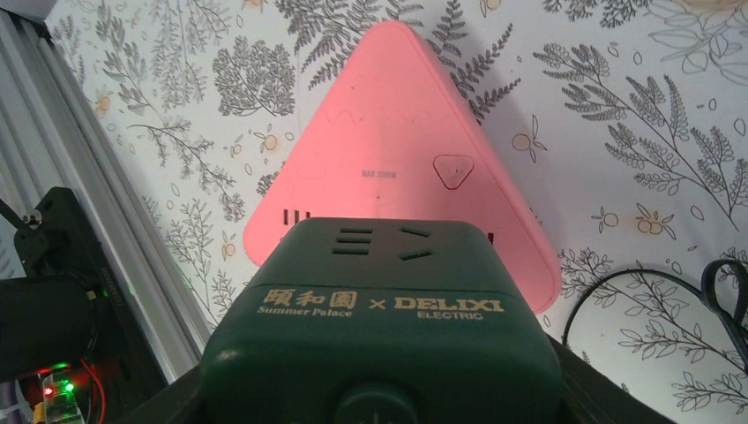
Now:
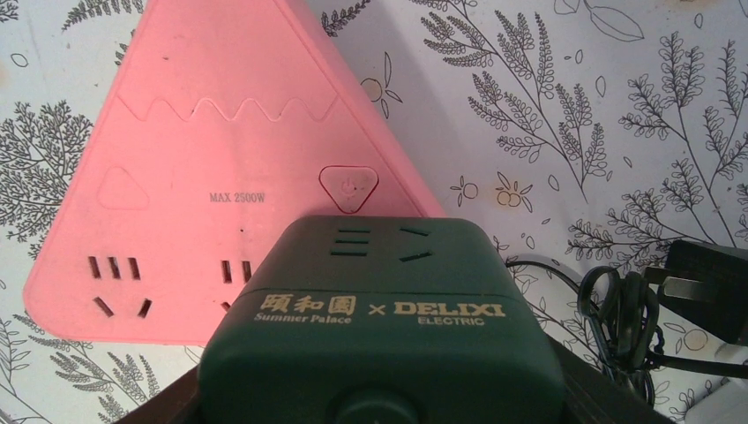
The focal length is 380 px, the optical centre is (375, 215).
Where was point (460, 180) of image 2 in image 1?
[601, 211]
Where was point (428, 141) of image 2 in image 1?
[570, 179]
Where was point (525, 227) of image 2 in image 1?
[669, 253]
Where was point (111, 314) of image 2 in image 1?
hidden
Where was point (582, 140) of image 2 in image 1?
[725, 174]
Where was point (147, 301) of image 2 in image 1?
hidden
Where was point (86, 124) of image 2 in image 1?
hidden
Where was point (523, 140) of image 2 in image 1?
[661, 176]
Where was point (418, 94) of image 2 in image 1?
[560, 144]
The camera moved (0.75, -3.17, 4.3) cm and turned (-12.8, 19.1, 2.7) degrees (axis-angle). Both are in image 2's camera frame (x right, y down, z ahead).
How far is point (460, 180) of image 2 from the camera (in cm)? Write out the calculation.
In image 1: (601, 211)
Lens distortion: small
With the camera's turn undone = (601, 211) rotated by (12.8, -19.1, -2.7) degrees = (455, 123)
Disparity in y = 123 - 180 = -57 px
Pixels from centre = 123 - 215 = -92 px
Depth = (focal length · move down - pixels from centre · move ahead) / disparity = (380 · (-3.17) - (-92) · 4.3) / (-57) = (-1204.6 - (-395.6)) / (-57) = -809 / (-57) = 14.2 cm
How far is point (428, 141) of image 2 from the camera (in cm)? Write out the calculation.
In image 1: (570, 179)
Lens distortion: small
With the camera's turn undone = (570, 179) rotated by (12.8, -19.1, -2.7) degrees = (430, 92)
Disparity in y = 92 - 141 = -49 px
Pixels from centre = 92 - 215 = -123 px
Depth = (focal length · move down - pixels from centre · move ahead) / disparity = (380 · (-3.17) - (-123) · 4.3) / (-49) = (-1204.6 - (-528.9)) / (-49) = -675.7 / (-49) = 13.8 cm
